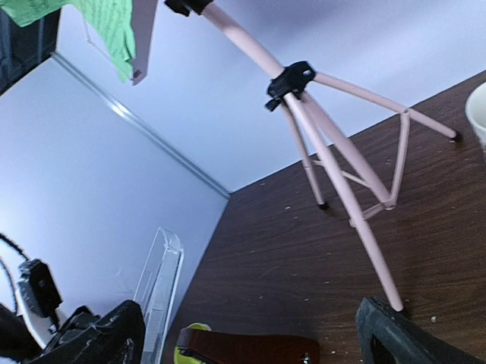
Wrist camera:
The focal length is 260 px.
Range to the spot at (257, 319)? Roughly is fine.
0.46 m or so.
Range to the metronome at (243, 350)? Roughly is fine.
0.26 m or so.
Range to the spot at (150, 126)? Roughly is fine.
0.91 m or so.
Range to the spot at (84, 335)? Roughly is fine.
0.06 m or so.
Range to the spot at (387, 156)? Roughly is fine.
0.47 m or so.
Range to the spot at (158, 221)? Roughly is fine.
0.85 m or so.
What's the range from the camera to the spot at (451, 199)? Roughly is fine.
Roughly 0.30 m from the viewpoint.
